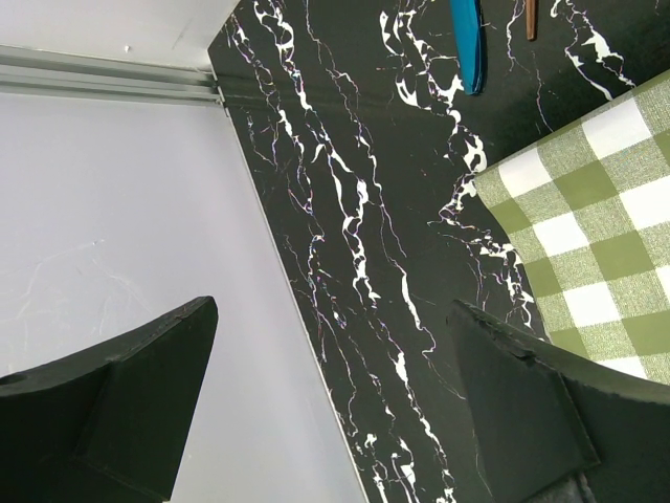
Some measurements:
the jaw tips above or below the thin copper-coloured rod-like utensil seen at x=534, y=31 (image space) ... below
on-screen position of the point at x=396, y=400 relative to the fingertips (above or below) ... below
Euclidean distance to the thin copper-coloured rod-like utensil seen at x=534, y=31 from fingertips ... 220 millimetres
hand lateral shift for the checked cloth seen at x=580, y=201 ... 145 millimetres to the right
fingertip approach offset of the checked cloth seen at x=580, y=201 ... 97 millimetres
